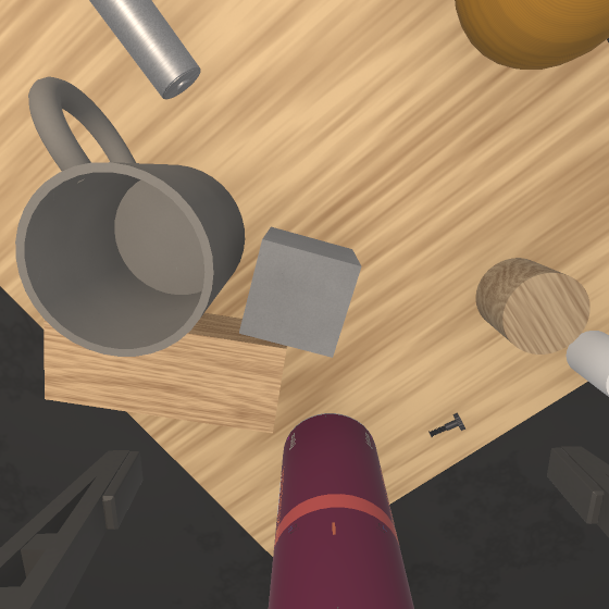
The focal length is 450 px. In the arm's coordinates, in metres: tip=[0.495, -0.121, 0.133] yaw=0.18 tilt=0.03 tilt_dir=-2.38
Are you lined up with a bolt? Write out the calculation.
Bolt: pixel (449, 425)
Spot straight below the gripper: (327, 310)
Error right in the picture ≈ 0.070 m
Error up in the picture ≈ -0.078 m
Picture right, in the arm's axes = (cos(yaw), sin(yaw)) = (cos(0.18), sin(0.18)) = (0.984, 0.179)
Picture up, in the arm's axes = (-sin(yaw), cos(yaw)) = (-0.179, 0.984)
Move = error right · picture right + error up · picture up = 0.070 · (0.984, 0.179) + (-0.078) · (-0.179, 0.984) = (0.083, -0.064) m
Target = tip + move = (0.495, -0.121) + (0.083, -0.064) = (0.578, -0.185) m
Length of the move = √(0.083² + (-0.064)²) = 0.105 m
Lined up (within 0.02 m)? 0.105 ≥ 0.02, so no
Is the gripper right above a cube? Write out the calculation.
Cube: pixel (300, 291)
Spot straight below the gripper: (327, 310)
Error right in the picture ≈ -0.012 m
Error up in the picture ≈ 0.008 m
Picture right, in the arm's axes = (cos(yaw), sin(yaw)) = (cos(0.18), sin(0.18)) = (0.984, 0.179)
Picture up, in the arm's axes = (-sin(yaw), cos(yaw)) = (-0.179, 0.984)
Move = error right · picture right + error up · picture up = -0.012 · (0.984, 0.179) + 0.008 · (-0.179, 0.984) = (-0.013, 0.006) m
Target = tip + move = (0.495, -0.121) + (-0.013, 0.006) = (0.482, -0.115) m
Length of the move = √((-0.013)² + 0.006²) = 0.014 m
Lined up (within 0.02 m)? 0.014 < 0.02, so yes
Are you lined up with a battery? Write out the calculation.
Battery: pixel (150, 44)
Spot straight below the gripper: (327, 310)
Error right in the picture ≈ -0.073 m
Error up in the picture ≈ 0.107 m
Picture right, in the arm's axes = (cos(yaw), sin(yaw)) = (cos(0.18), sin(0.18)) = (0.984, 0.179)
Picture up, in the arm's axes = (-sin(yaw), cos(yaw)) = (-0.179, 0.984)
Move = error right · picture right + error up · picture up = -0.073 · (0.984, 0.179) + 0.107 · (-0.179, 0.984) = (-0.091, 0.092) m
Target = tip + move = (0.495, -0.121) + (-0.091, 0.092) = (0.404, -0.029) m
Length of the move = √((-0.091)² + 0.092²) = 0.129 m
Lined up (within 0.02 m)? 0.129 ≥ 0.02, so no
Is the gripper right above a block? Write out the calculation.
Block: pixel (175, 376)
Spot straight below the gripper: (327, 310)
Error right in the picture ≈ -0.072 m
Error up in the picture ≈ -0.037 m
Picture right, in the arm's axes = (cos(yaw), sin(yaw)) = (cos(0.18), sin(0.18)) = (0.984, 0.179)
Picture up, in the arm's axes = (-sin(yaw), cos(yaw)) = (-0.179, 0.984)
Move = error right · picture right + error up · picture up = -0.072 · (0.984, 0.179) + (-0.037) · (-0.179, 0.984) = (-0.064, -0.049) m
Target = tip + move = (0.495, -0.121) + (-0.064, -0.049) = (0.431, -0.170) m
Length of the move = √((-0.064)² + (-0.049)²) = 0.081 m
Lined up (within 0.02 m)? 0.081 ≥ 0.02, so no
